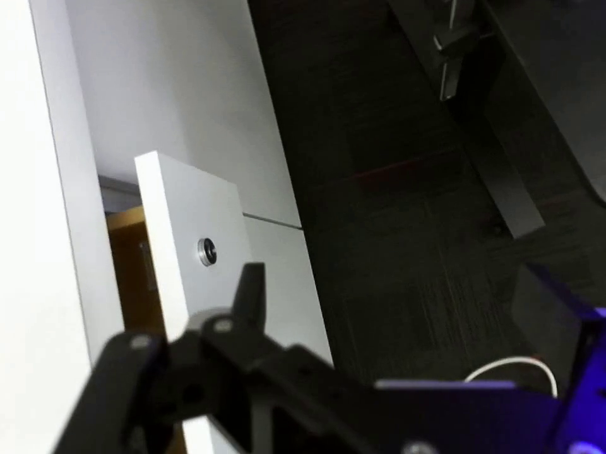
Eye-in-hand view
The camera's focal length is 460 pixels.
How far back from the lens is pixel (152, 147)? (in cm) 45.9
How far back from the lens is pixel (567, 376)? (in cm) 12.9
How far back from the lens is pixel (579, 171)? (in cm) 32.8
How far back from the lens is pixel (204, 199)? (in cm) 39.1
